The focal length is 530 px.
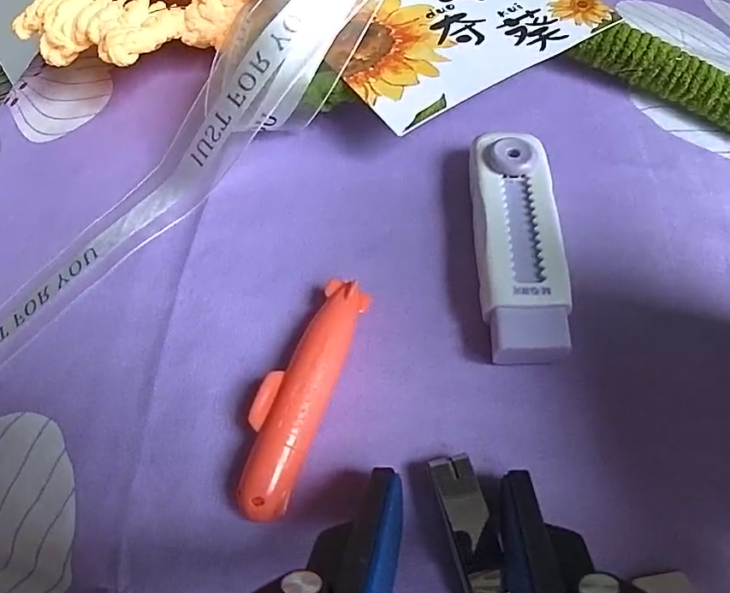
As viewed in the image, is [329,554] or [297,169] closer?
[329,554]

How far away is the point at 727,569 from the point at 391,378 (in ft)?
0.355

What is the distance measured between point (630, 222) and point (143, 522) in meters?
0.178

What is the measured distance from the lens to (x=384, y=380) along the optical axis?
14.2cm

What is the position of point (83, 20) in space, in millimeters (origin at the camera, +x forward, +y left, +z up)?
(197, 137, 131)

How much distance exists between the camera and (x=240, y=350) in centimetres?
15.1

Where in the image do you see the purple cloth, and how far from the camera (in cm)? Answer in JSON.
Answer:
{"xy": [627, 206], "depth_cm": 16.3}

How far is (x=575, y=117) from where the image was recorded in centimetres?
18.6

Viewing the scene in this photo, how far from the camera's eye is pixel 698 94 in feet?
0.555

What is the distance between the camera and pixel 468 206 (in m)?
0.168

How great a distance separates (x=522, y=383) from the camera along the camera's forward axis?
0.447 feet

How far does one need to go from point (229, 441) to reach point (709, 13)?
33.1 centimetres

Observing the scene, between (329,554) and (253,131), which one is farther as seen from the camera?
(253,131)

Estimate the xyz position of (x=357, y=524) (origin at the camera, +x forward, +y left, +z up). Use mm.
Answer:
(98, 3, -45)

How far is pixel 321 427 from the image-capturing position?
13.7 centimetres

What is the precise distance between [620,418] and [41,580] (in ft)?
0.590

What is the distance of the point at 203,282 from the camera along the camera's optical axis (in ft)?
0.543

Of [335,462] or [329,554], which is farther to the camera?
[335,462]
